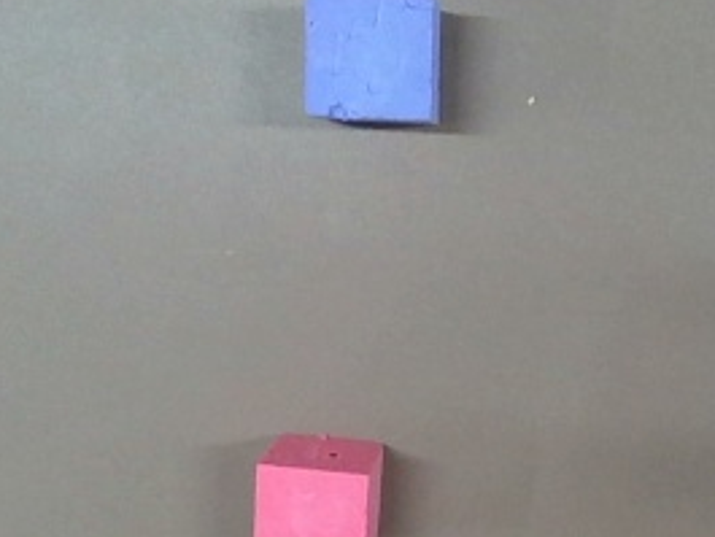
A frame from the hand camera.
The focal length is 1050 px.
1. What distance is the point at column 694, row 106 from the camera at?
21.7 inches
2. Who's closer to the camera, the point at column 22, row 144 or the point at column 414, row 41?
the point at column 414, row 41
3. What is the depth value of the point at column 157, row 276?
23.8 inches
